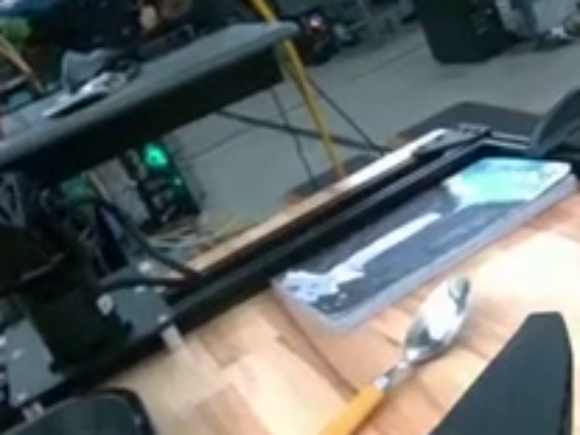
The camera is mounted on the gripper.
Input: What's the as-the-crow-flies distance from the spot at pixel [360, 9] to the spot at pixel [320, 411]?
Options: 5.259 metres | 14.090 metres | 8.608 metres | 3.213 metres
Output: 5.259 metres
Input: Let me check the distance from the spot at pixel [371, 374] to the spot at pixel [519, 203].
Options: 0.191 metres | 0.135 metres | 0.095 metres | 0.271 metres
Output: 0.191 metres
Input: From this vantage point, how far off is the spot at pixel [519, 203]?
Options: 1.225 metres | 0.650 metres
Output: 0.650 metres
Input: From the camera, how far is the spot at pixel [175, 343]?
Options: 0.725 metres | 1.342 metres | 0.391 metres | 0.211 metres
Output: 0.725 metres
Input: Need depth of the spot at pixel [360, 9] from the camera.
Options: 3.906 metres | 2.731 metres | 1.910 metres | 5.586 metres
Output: 5.586 metres
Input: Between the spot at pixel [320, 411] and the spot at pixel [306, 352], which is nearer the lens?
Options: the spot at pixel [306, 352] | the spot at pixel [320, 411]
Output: the spot at pixel [320, 411]
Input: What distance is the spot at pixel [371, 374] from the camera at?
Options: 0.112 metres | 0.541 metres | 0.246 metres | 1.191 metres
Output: 0.541 metres
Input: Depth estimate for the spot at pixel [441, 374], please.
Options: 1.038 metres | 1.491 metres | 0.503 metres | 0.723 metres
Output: 0.503 metres
